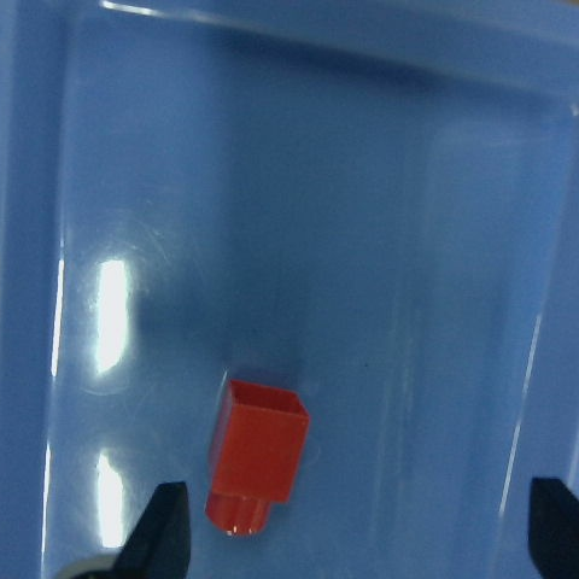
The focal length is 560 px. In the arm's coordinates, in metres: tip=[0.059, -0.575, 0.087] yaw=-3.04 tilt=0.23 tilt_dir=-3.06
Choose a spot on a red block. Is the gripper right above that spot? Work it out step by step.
Red block: at (262, 428)
Where the gripper would land: (311, 424)
Error right in the image ≈ -0.019 m
Error up in the image ≈ 0.000 m
Image right, in the arm's axes = (cos(yaw), sin(yaw)) = (cos(-3.04), sin(-3.04)) = (-0.995, -0.101)
Image up, in the arm's axes = (-sin(yaw), cos(yaw)) = (0.101, -0.995)
Move = error right × image right + error up × image up = -0.019 × (-0.995, -0.101) + 0.000 × (0.101, -0.995) = (0.019, 0.002) m
Goal = tip + move = (0.059, -0.575) + (0.019, 0.002) = (0.078, -0.573) m
Length of the move = √(0.019² + 0.002²) = 0.019 m
Lined up (within 0.02 m)? 0.019 < 0.02, so yes
